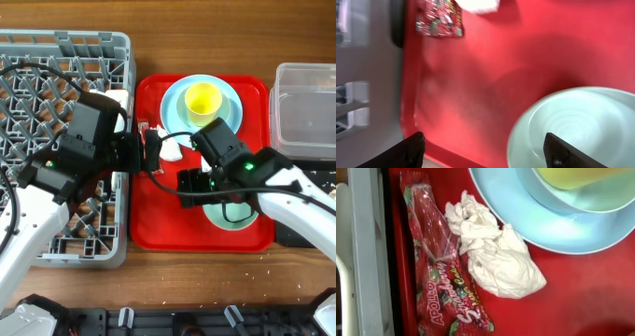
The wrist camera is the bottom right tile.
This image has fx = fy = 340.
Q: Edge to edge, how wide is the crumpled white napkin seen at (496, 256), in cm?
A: I'd say 4.2 centimetres.
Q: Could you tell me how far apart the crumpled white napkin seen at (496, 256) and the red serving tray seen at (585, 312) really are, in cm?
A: They're about 10.7 centimetres apart.
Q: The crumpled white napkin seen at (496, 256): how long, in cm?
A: Best guess, 8.7 centimetres.
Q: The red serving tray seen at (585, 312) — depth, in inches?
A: It's about 11.6 inches away.
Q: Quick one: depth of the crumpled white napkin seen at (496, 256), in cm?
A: Its depth is about 23.9 centimetres.
